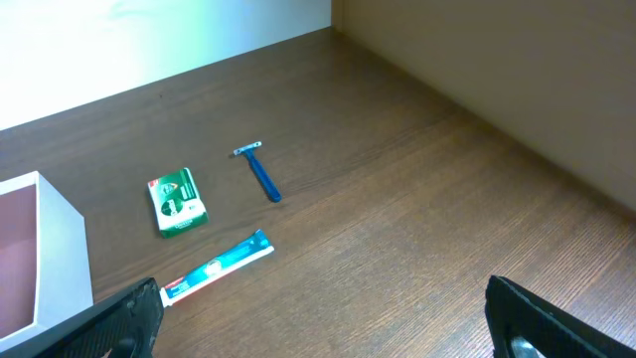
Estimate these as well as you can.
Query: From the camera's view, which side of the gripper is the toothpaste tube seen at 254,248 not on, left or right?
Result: right
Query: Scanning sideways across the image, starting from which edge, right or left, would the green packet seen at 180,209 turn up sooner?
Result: left
